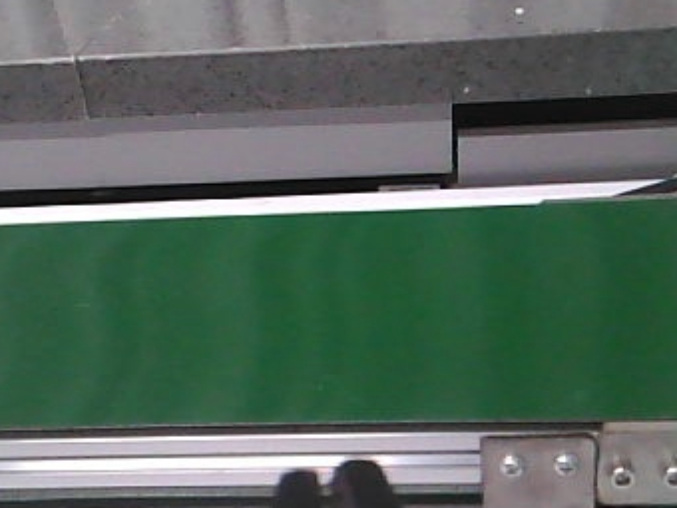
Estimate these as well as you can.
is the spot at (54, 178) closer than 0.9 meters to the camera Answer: Yes.
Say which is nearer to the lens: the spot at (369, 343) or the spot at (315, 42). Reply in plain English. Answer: That's the spot at (369, 343).
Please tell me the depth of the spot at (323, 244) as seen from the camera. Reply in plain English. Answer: Estimated at 0.410 meters.
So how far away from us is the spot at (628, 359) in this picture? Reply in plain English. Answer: 0.321 meters.
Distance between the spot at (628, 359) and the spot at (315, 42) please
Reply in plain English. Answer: Roughly 0.324 meters.
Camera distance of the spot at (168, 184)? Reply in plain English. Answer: 0.635 meters, roughly.
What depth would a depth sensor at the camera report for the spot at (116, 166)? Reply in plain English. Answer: Roughly 0.628 meters.
